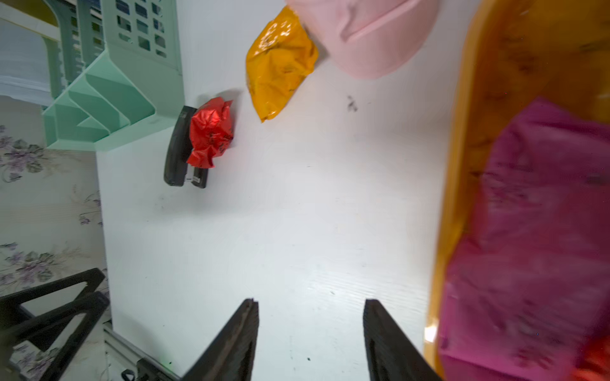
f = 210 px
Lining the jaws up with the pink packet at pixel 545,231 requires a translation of 11cm to the right and 3cm up.
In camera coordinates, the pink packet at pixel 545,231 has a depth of 10cm.
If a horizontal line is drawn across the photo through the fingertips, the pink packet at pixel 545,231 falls above it.
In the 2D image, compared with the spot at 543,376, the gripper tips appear higher.
